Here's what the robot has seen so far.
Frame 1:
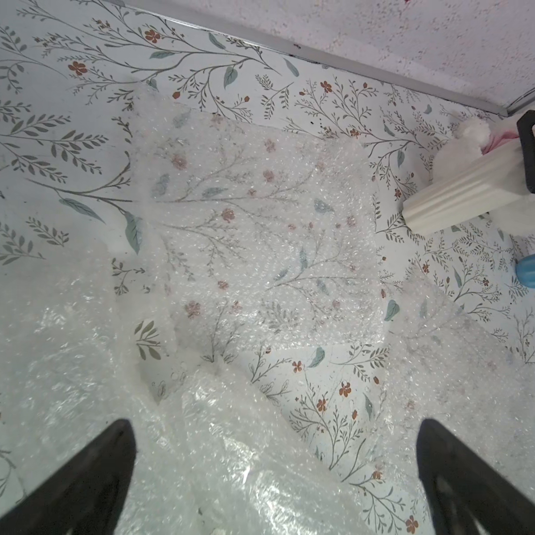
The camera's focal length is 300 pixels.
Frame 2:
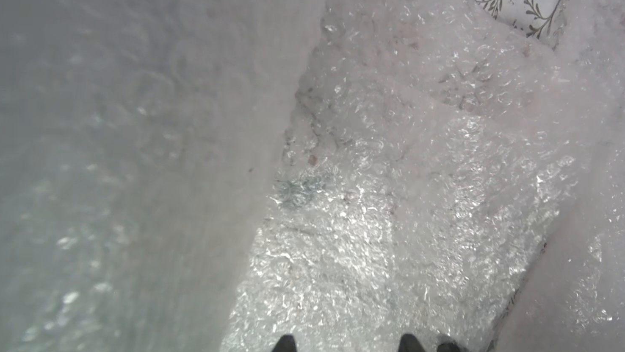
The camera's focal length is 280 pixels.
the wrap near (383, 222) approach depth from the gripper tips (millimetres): 84
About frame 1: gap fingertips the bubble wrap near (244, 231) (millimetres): 254
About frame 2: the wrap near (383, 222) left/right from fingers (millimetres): right: 19
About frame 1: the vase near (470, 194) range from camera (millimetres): 351
